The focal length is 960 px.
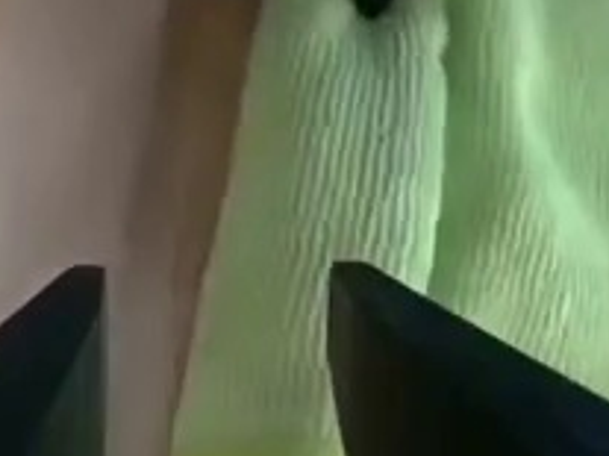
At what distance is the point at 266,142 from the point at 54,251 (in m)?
0.046

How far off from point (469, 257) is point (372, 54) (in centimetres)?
4.4

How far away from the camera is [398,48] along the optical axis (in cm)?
19.8

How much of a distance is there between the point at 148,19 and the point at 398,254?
6.8cm

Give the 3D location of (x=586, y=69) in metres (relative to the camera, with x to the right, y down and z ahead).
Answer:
(0.059, -0.035, 0.218)

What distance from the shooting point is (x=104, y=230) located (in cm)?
17.7

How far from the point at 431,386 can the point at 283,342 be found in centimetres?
9.1

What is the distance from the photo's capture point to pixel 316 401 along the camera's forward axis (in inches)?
6.61

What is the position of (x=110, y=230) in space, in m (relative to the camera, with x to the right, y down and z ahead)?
(-0.037, 0.001, 0.177)

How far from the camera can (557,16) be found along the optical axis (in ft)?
0.718

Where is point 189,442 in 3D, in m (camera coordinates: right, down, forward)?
(-0.020, 0.037, 0.167)

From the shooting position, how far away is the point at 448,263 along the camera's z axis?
0.195 meters

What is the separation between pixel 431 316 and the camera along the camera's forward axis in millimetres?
94

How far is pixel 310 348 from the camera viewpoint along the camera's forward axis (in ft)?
0.561

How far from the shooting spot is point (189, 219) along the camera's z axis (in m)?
0.182

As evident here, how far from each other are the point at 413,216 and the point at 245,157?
33 millimetres

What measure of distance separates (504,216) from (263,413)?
0.220 ft

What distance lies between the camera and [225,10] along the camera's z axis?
0.198 meters
